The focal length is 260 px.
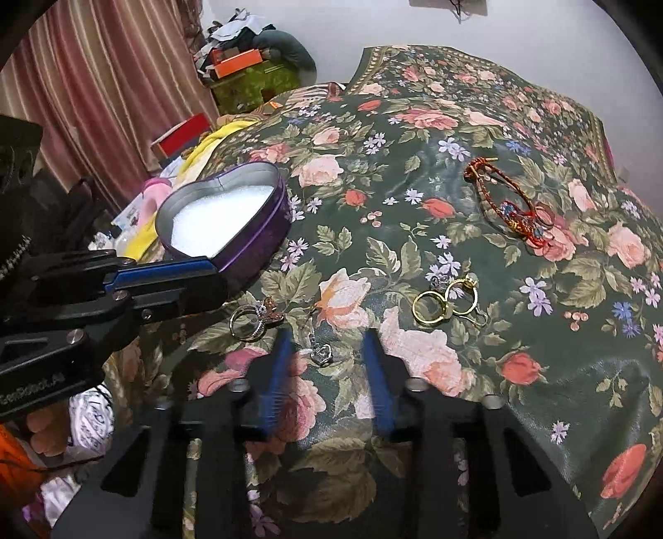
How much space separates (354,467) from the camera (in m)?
0.08

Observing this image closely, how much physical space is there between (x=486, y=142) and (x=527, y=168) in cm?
4.4

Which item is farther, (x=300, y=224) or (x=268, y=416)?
(x=300, y=224)

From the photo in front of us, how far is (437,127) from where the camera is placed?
19.1cm

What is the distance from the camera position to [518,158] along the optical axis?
0.16 metres

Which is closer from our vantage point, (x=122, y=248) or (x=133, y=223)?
(x=122, y=248)

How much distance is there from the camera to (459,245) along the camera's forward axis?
0.476ft

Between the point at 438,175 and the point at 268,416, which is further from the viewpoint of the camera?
the point at 438,175

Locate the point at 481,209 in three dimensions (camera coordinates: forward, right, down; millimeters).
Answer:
(158, 116, -48)

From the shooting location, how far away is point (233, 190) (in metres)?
0.18

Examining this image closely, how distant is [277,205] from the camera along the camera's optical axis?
159mm

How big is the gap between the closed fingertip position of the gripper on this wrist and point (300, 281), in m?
0.04

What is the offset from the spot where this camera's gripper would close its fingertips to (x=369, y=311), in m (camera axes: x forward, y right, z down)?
(0.001, 0.023, -0.017)

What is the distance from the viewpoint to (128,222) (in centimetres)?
67.6

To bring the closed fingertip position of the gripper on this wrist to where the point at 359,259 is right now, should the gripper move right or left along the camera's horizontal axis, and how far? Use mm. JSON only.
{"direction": "right", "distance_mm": 21}

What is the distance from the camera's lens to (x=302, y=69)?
4.360 ft

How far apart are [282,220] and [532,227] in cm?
17.8

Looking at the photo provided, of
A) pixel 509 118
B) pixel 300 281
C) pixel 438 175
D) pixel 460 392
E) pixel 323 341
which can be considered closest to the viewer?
pixel 460 392

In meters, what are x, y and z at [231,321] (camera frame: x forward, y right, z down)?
(0.138, -0.052, 0.027)

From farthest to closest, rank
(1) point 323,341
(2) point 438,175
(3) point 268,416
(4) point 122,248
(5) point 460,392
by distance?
(4) point 122,248
(2) point 438,175
(1) point 323,341
(5) point 460,392
(3) point 268,416

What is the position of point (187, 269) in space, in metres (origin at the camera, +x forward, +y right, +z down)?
(0.101, -0.060, -0.002)

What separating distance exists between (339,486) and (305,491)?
14 mm

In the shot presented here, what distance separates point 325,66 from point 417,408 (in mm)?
1862

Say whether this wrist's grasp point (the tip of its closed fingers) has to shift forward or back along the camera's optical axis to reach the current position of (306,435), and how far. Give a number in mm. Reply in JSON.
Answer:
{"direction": "back", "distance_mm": 33}

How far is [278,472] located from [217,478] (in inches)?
2.21

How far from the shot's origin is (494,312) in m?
0.12
